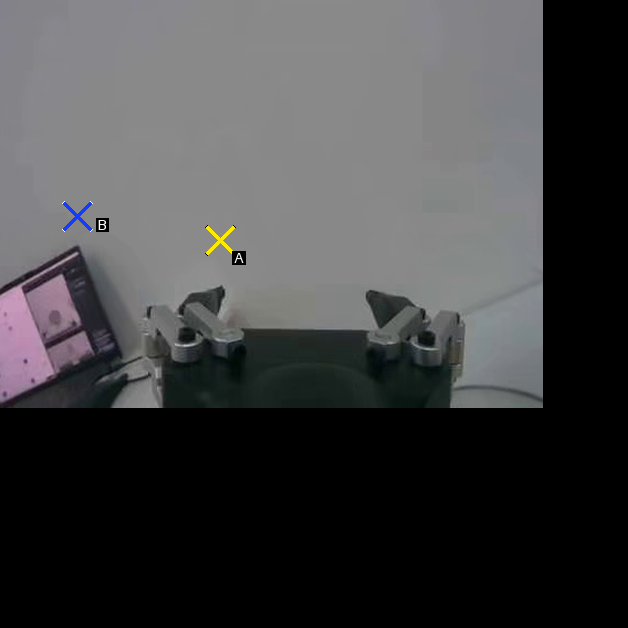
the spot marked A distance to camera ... 74.0 centimeters
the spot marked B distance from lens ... 79.9 centimeters
